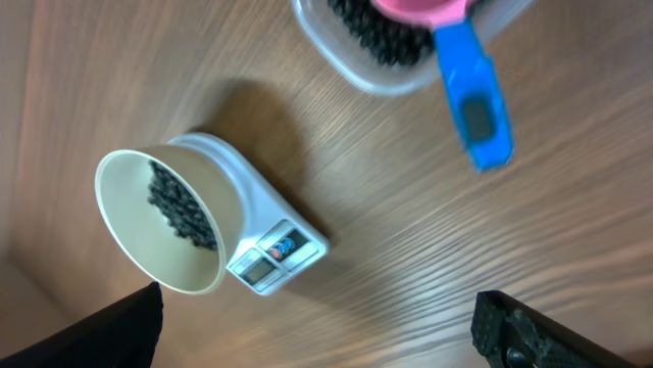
Question: Tapping the bowl at (x=187, y=267) on its left edge sends it which way, away from the centre or toward the centre of the image?
Answer: toward the centre

Question: In a per-half count of items, which half's total, right or left, does the bowl at (x=187, y=267) not add to?
Answer: right

